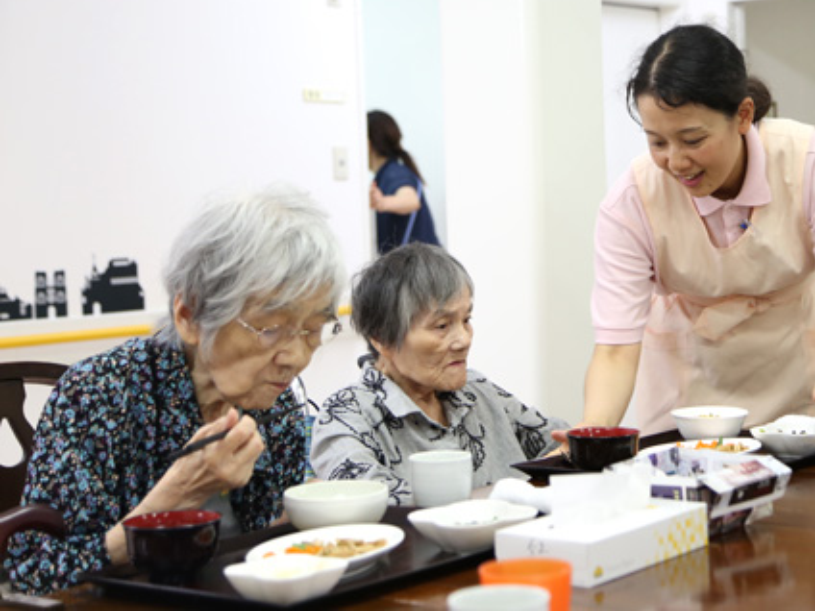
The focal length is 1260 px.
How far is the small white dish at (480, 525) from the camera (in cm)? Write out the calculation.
Endpoints: (417, 531), (538, 512)
Actual size ≈ 14.2 cm
Size in pixels = √((538 − 417)² + (531 − 512)²) = 122 px
Depth = focal length × actual size ÷ size in pixels = 1260 × 14.2 ÷ 122 = 146.7 cm
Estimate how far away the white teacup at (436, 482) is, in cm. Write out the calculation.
Endpoints: (409, 478), (472, 478)
Actual size ≈ 8.5 cm
Size in pixels = 472 − 409 = 63 px
Depth = focal length × actual size ÷ size in pixels = 1260 × 8.5 ÷ 63 = 170.0 cm
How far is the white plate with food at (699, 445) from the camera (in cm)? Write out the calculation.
Endpoints: (640, 449), (761, 448)
Actual size ≈ 19.0 cm
Size in pixels = √((761 − 640)² + (449 − 448)²) = 121 px
Depth = focal length × actual size ÷ size in pixels = 1260 × 19.0 ÷ 121 = 197.9 cm
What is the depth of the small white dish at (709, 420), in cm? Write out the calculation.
Endpoints: (672, 418), (748, 413)
Actual size ≈ 12.6 cm
Size in pixels = √((748 − 672)² + (418 − 413)²) = 76 px
Depth = focal length × actual size ÷ size in pixels = 1260 × 12.6 ÷ 76 = 208.9 cm
